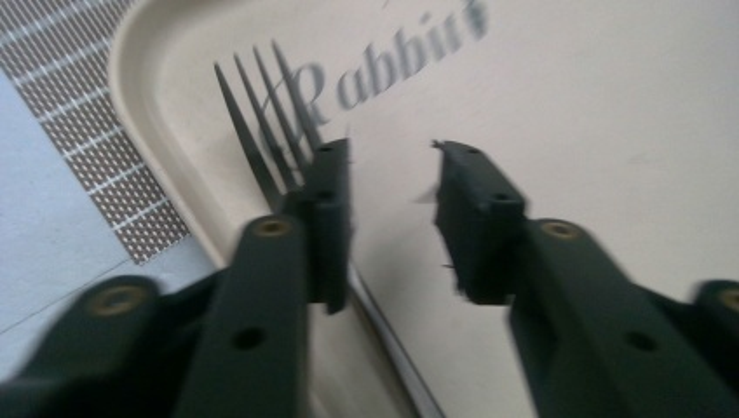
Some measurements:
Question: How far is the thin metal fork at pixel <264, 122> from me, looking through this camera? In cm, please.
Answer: About 12.1 centimetres from the camera.

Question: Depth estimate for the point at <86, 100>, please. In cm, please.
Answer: About 11.3 centimetres.

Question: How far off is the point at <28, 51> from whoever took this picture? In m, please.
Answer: The point at <28, 51> sits about 0.111 metres away.

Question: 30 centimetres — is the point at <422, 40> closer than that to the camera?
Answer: Yes

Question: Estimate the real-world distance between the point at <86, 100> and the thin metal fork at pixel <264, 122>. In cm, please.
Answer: Around 5.2 centimetres, point to point.

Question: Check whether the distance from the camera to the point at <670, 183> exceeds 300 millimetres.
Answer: No

